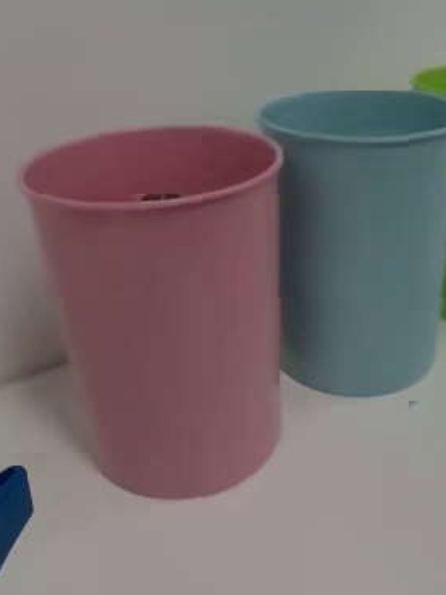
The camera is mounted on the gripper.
**Question:** What is the depth value of pixel column 73, row 214 in cm?
**Answer:** 35.2

**Question:** What's the depth to pixel column 238, row 426 in cm?
**Answer:** 43.6

**Question:** Find the distance between pixel column 341, row 235 and the camera. Use cm.
**Answer:** 46.0

**Question:** does the camera sit more than 70 cm from pixel column 304, row 188
(yes/no)
**Answer:** No.

**Question:** What is the Euclidean distance between pixel column 304, row 188 and pixel column 341, row 235 in cm?
**Answer:** 4.4

**Question:** Could you estimate how far pixel column 209, row 138 is from the camera in cm?
**Answer:** 46.7

**Question:** Could you estimate how far pixel column 370, row 493 is from the camera in cm?
**Answer:** 43.6

